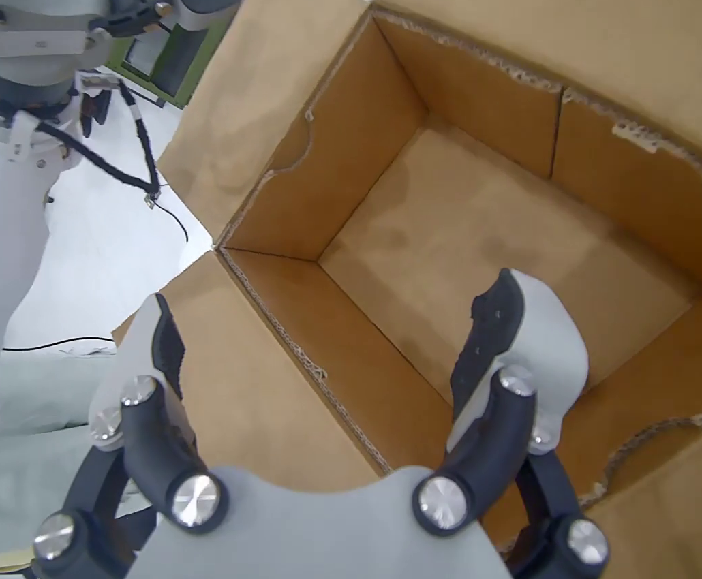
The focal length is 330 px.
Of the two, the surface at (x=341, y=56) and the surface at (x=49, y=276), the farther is the surface at (x=49, y=276).
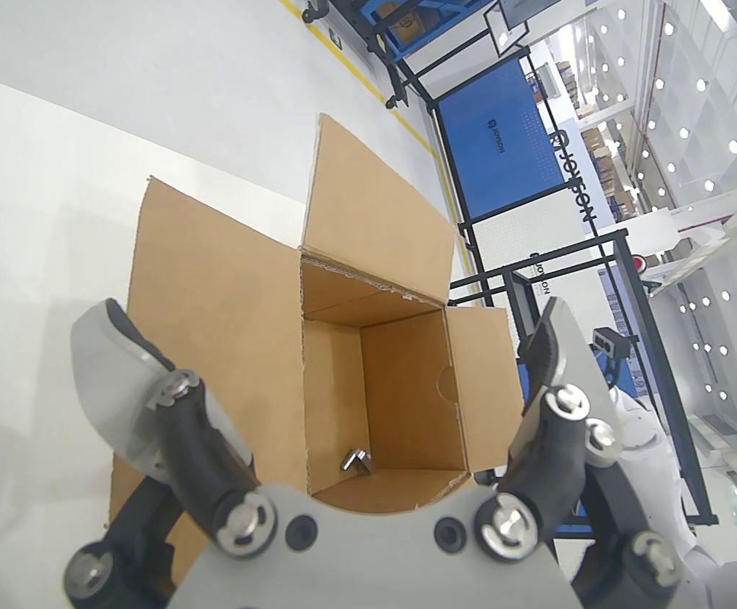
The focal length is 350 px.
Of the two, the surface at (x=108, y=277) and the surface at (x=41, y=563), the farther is the surface at (x=108, y=277).
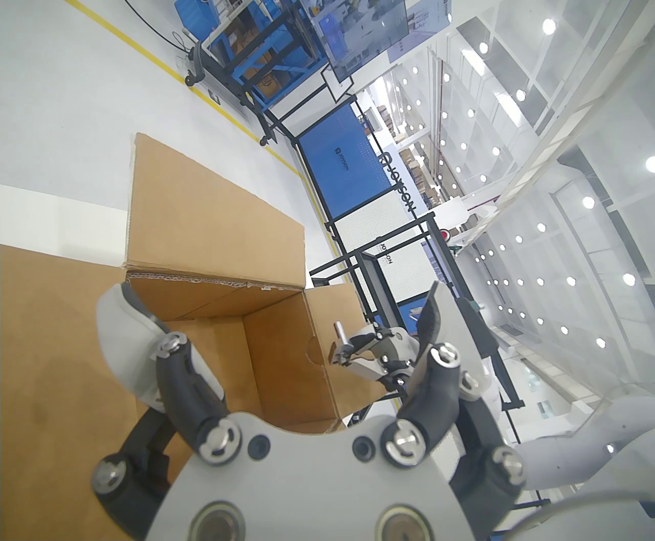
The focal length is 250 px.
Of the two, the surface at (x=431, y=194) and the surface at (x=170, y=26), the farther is the surface at (x=431, y=194).
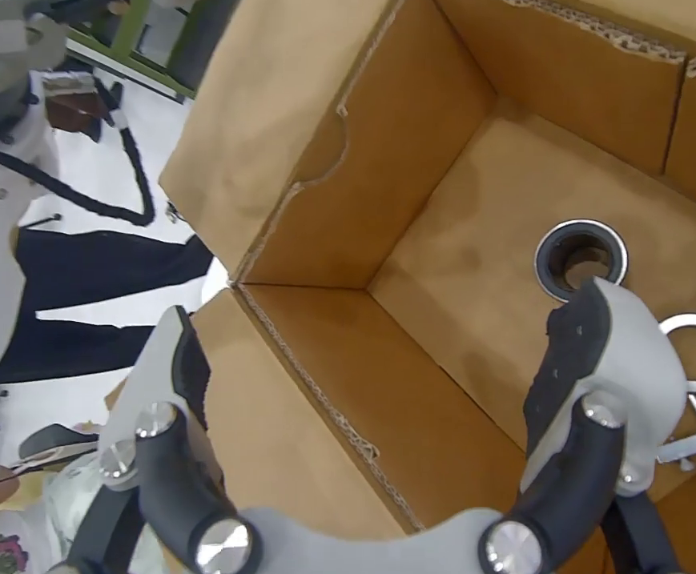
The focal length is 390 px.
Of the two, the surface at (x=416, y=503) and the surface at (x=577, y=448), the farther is the surface at (x=416, y=503).
